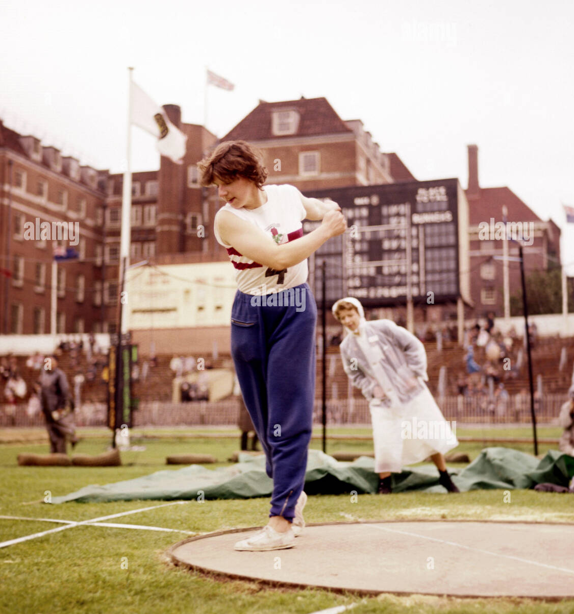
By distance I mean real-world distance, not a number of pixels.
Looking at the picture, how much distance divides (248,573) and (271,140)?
148 ft

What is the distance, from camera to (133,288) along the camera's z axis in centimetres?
4749

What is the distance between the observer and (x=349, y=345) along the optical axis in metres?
7.58

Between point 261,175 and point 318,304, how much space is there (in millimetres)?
33472

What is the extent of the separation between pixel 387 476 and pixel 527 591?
181 inches

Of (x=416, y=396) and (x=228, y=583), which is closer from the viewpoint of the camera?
(x=228, y=583)

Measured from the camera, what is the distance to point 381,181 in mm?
52530

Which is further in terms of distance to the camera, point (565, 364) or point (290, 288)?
point (565, 364)

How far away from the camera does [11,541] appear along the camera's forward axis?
443 centimetres

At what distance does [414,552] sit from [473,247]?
58222mm

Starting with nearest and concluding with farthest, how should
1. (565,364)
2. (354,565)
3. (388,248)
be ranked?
1. (354,565)
2. (565,364)
3. (388,248)

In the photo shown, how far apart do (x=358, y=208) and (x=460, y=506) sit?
29.7 meters

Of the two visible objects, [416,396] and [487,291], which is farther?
[487,291]

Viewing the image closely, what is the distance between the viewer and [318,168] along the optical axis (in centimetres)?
4603

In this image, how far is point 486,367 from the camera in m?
27.5

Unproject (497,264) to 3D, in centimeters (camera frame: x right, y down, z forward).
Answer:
(1505, -307, 5600)

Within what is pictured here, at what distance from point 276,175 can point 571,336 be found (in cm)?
2086

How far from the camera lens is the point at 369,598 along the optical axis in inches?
112

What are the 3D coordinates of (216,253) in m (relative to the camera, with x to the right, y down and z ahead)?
(-4.12, -3.08, 45.27)

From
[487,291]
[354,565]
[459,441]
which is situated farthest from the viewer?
[487,291]

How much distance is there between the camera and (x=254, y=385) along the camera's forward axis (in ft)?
13.6

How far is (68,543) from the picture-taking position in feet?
14.2

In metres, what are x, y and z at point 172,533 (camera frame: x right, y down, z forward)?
(-0.69, 1.36, 4.67)
